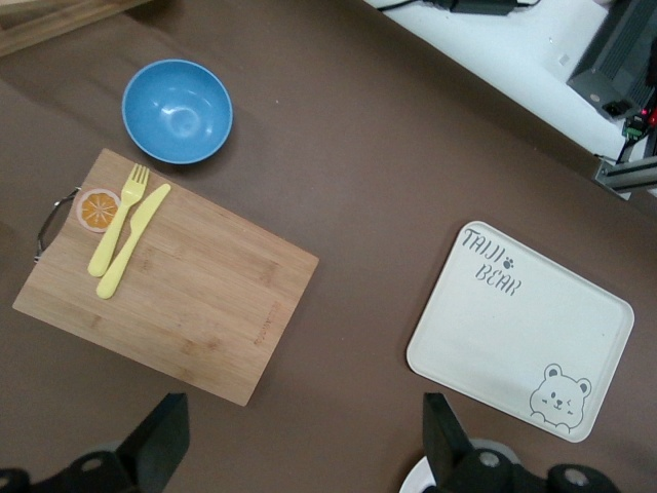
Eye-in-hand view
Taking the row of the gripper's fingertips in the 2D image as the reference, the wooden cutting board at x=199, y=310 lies above it.
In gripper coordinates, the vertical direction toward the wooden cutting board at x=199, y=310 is down.
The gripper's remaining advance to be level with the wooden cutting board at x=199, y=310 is 0.381 metres.
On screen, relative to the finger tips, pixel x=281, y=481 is lower.
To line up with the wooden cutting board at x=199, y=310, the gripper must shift left.
